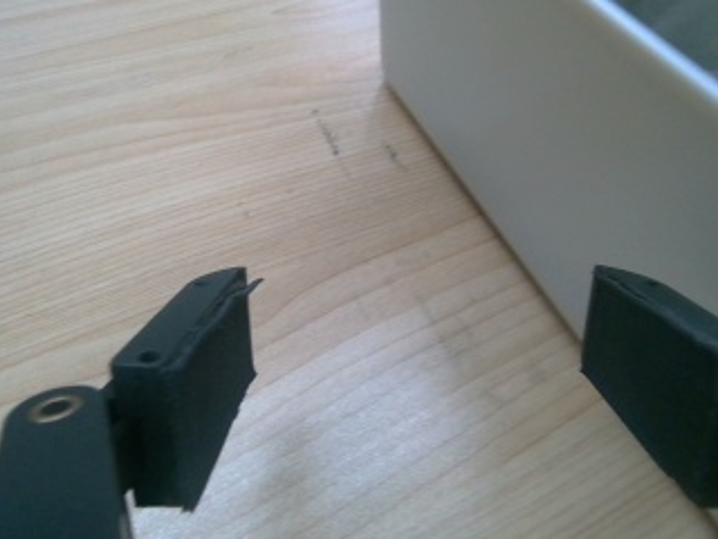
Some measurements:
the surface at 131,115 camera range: 0.21 metres
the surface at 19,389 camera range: 0.14 metres
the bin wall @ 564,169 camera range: 0.13 metres
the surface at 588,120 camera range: 0.10 metres
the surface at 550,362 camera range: 0.15 metres
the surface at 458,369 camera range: 0.15 metres
